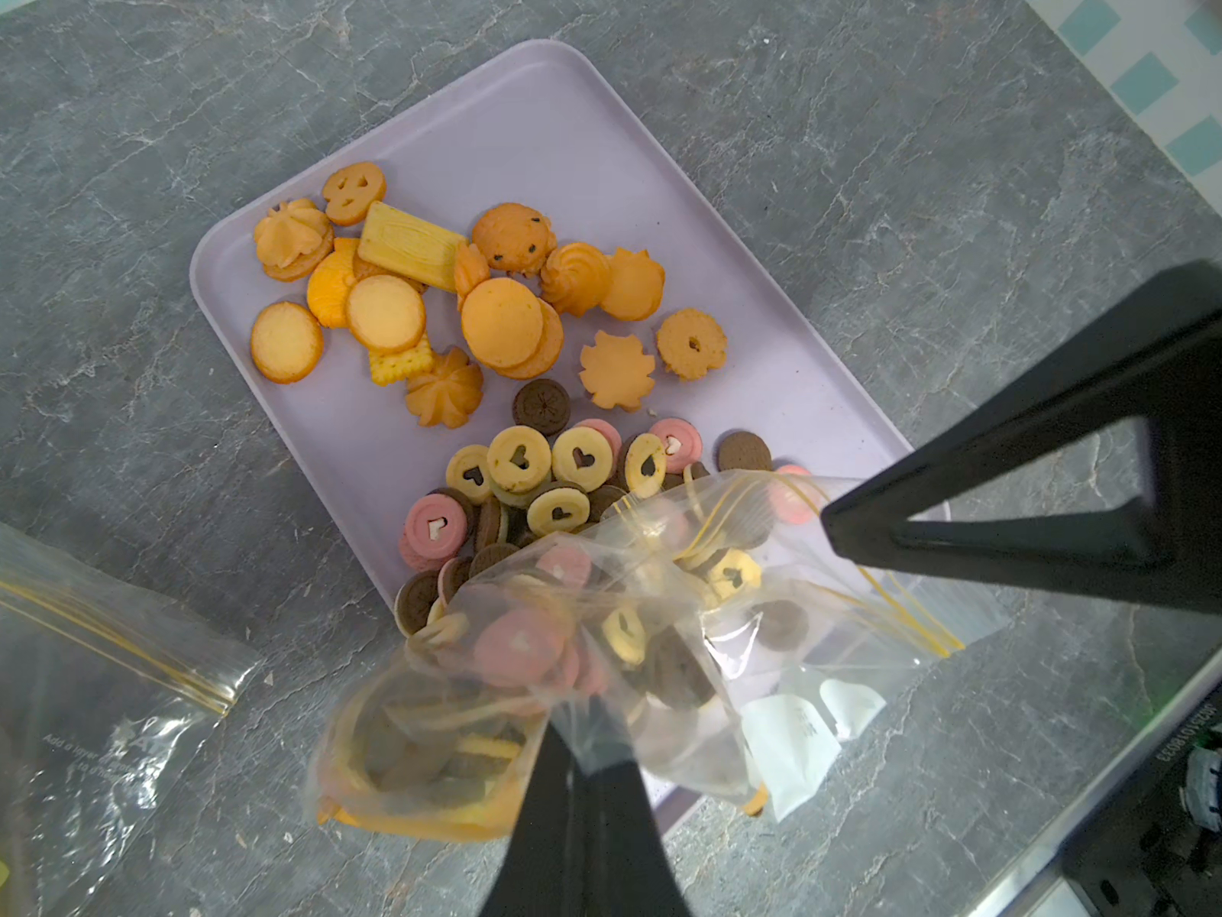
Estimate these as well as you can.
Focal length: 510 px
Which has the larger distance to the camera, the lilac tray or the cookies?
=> The lilac tray
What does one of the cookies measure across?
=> Approximately 0.032 metres
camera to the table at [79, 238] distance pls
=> Approximately 0.295 metres
